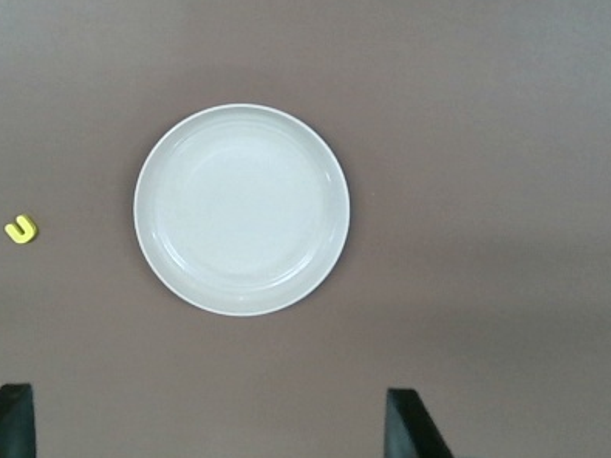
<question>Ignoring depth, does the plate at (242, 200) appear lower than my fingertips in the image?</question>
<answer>no</answer>
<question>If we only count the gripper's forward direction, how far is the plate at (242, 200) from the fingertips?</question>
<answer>about 16.1 in</answer>
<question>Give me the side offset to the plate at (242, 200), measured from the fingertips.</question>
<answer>right 0.1 in</answer>
